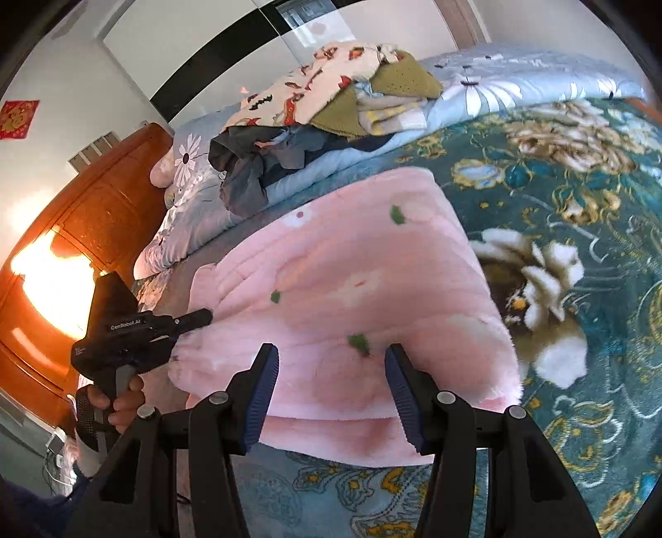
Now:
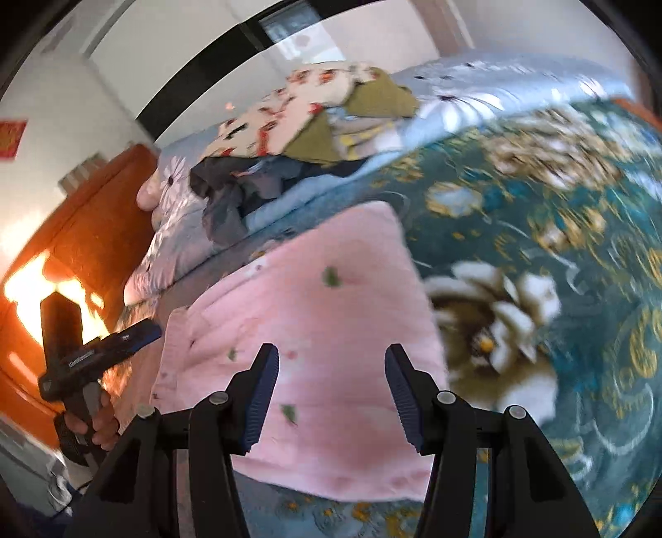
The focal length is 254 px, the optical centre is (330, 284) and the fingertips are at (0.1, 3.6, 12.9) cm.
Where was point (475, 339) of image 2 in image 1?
[508, 299]
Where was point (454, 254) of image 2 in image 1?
[482, 221]
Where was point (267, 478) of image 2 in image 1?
[287, 445]
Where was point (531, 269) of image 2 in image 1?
[557, 239]
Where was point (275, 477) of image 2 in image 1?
[296, 444]
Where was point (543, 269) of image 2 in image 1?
[569, 240]
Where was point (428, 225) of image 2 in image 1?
[455, 195]
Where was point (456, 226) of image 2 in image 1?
[482, 197]
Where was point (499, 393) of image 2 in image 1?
[533, 349]
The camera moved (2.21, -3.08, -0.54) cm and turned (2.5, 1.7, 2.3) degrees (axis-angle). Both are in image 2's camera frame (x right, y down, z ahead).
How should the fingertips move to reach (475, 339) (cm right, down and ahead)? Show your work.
Match in image 1: (508, 299)
Lens distortion: too large to triangulate
Estimated depth ~ 17.8 cm
Right of the camera ~ 11.7 cm
Down from the camera ~ 4.5 cm
Offset = (right, down, depth) - fingertips = (11.7, 4.5, 17.8) - (0.1, 3.6, 12.9) = (11.6, 0.9, 4.9) cm
Between the fingers? no
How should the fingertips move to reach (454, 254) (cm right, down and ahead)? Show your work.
Match in image 1: (482, 221)
Lens distortion: too large to triangulate
Estimated depth ~ 24.0 cm
Right of the camera ~ 12.8 cm
Down from the camera ~ -3.1 cm
Offset = (right, down, depth) - fingertips = (12.8, -3.1, 24.0) - (0.1, 3.6, 12.9) = (12.7, -6.7, 11.1) cm
Between the fingers? no
